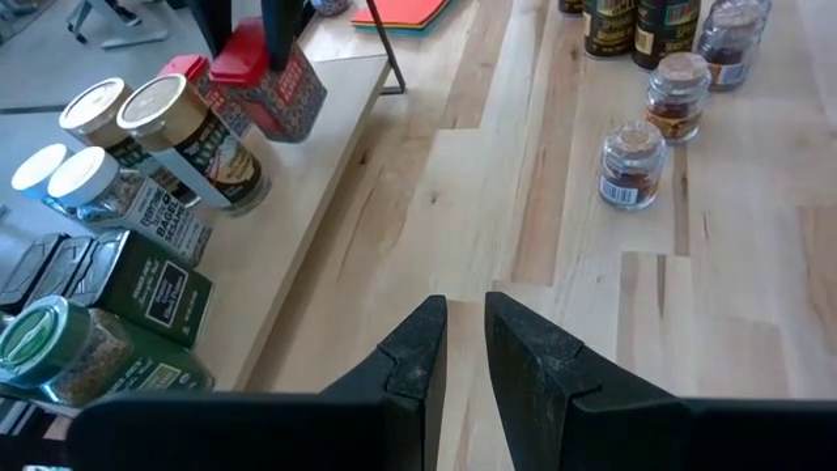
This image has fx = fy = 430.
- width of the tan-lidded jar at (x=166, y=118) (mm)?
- 53 millimetres
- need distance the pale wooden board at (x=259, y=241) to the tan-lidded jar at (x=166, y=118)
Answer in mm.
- 113 millimetres
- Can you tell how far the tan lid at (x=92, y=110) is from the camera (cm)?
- 32.6 centimetres
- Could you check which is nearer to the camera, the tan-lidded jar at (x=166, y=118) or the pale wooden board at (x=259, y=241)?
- the tan-lidded jar
